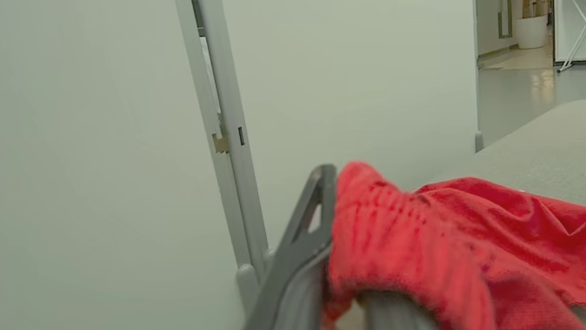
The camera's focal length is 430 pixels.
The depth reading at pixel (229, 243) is 81.6 centimetres.
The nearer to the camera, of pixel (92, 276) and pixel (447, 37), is pixel (92, 276).
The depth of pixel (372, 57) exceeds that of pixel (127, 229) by 33.4 centimetres.
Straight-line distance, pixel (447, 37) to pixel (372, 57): 35.9 centimetres.
